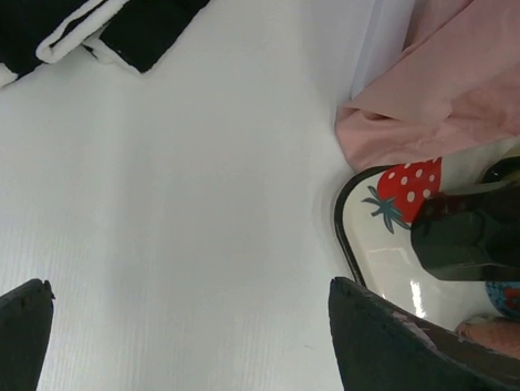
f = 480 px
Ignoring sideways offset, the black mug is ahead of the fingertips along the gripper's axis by 131 mm.
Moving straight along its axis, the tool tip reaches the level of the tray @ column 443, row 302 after 138 mm.
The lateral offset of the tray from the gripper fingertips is 227 mm to the right.
